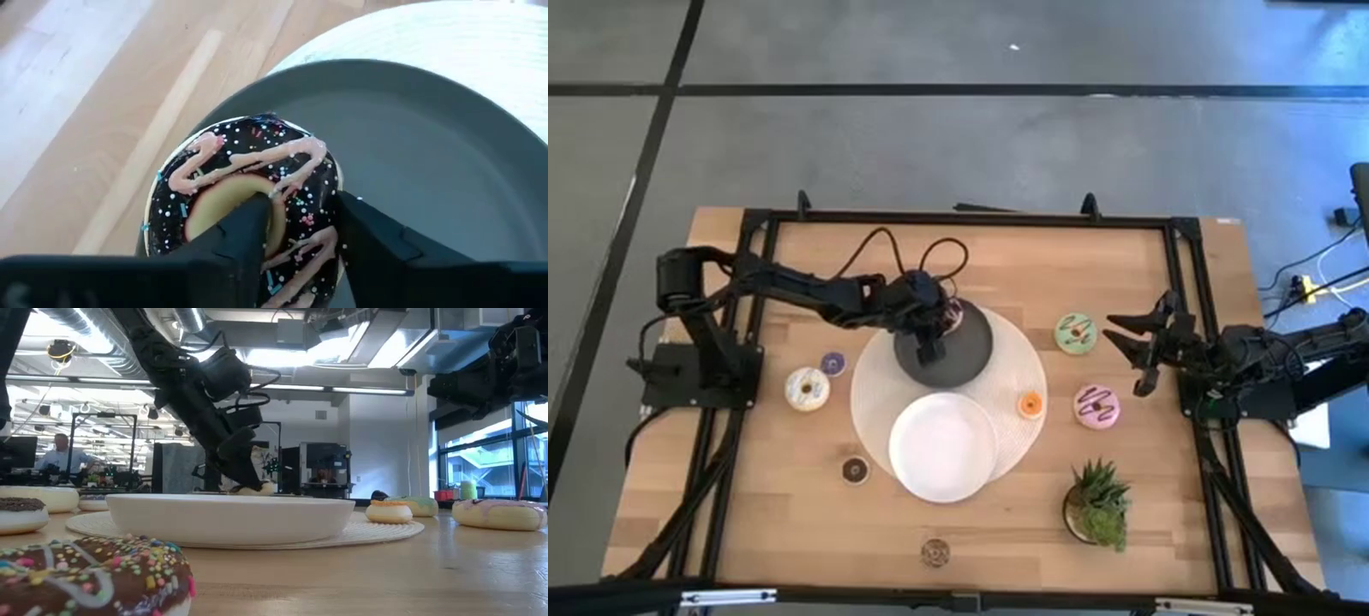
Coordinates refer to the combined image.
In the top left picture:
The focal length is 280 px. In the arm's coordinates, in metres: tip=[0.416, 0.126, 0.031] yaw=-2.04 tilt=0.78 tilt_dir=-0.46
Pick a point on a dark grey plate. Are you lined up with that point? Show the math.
Dark grey plate: pixel (428, 154)
Going straight down, the gripper lands at: (302, 204)
Gap right in the picture ≈ 0.070 m
Gap up in the picture ≈ 0.034 m
Picture right, in the arm's axes = (cos(yaw), sin(yaw)) = (cos(-2.04), sin(-2.04)) = (-0.452, -0.892)
Picture up, in the arm's axes = (-sin(yaw), cos(yaw)) = (0.892, -0.452)
Move = gap right * picture right + gap up * picture up = 0.070 * (-0.452, -0.892) + 0.034 * (0.892, -0.452) = (-0.001, -0.078) m
Goal = tip + move = (0.416, 0.126) + (-0.001, -0.078) = (0.415, 0.048) m
Length of the move = sqrt((-0.001)^2 + (-0.078)^2) = 0.078 m
Lined up (within 0.02 m)? 0.078 >= 0.02, so no
